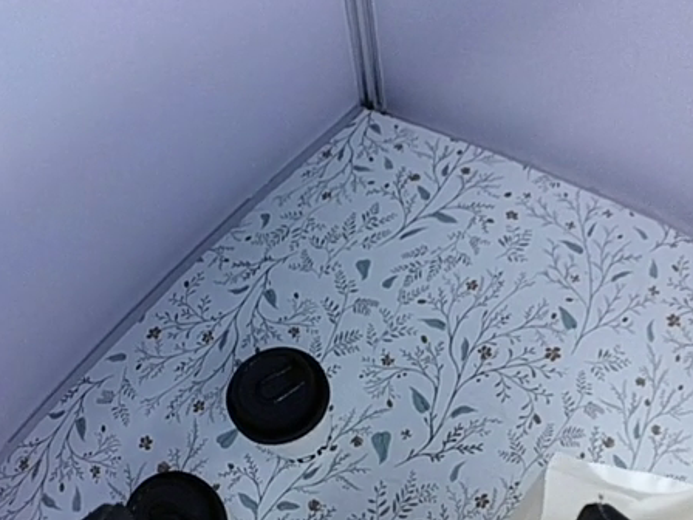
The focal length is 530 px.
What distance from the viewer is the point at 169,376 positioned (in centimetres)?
58.2

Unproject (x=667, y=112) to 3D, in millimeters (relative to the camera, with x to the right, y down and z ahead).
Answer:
(409, -192, 572)

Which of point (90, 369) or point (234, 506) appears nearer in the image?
point (234, 506)

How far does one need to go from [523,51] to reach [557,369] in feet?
1.391

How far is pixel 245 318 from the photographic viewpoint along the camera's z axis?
2.042ft

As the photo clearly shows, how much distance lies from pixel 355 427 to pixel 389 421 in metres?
0.035

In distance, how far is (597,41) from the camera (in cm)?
57.5

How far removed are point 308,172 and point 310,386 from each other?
0.421 meters

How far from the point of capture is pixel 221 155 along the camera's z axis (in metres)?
0.693

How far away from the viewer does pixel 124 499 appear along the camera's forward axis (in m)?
0.490

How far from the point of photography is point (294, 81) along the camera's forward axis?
74.3cm

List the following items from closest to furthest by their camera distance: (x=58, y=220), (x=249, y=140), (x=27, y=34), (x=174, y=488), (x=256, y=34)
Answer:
(x=174, y=488), (x=27, y=34), (x=58, y=220), (x=256, y=34), (x=249, y=140)

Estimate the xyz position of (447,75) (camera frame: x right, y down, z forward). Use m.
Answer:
(0.155, -0.286, 0.771)

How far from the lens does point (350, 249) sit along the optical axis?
26.26 inches

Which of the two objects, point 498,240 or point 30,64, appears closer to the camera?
point 30,64

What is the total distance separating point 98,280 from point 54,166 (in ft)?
0.535

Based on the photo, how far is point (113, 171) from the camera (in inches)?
22.17

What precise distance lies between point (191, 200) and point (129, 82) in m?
0.193

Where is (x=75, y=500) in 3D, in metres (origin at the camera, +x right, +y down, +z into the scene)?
(-0.303, 0.265, 0.492)

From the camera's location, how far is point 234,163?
0.718 meters

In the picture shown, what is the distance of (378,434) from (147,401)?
0.879ft

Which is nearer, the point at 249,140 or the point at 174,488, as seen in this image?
the point at 174,488

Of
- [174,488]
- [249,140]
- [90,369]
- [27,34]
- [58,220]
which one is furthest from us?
[249,140]
